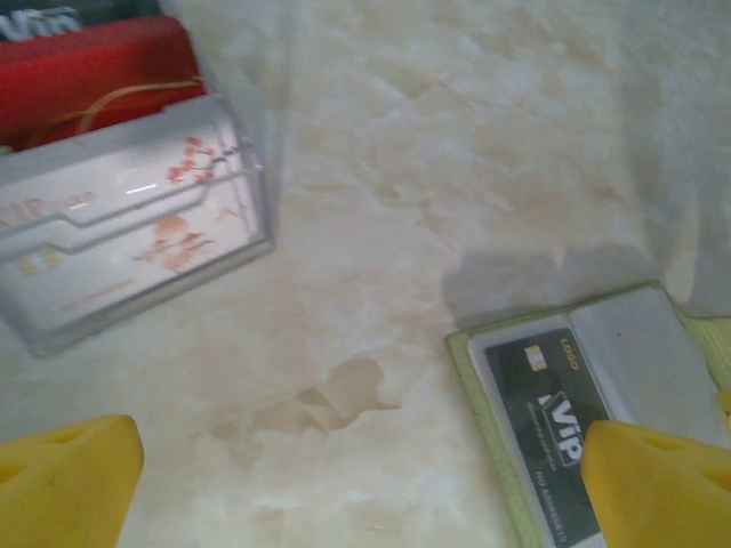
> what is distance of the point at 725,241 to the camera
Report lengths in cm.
30.3
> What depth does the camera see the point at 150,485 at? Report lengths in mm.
164
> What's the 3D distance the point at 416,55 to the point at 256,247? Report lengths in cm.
18.0
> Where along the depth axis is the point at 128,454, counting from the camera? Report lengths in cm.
9.0
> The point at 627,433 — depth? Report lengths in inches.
3.2
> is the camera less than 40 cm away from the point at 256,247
Yes.
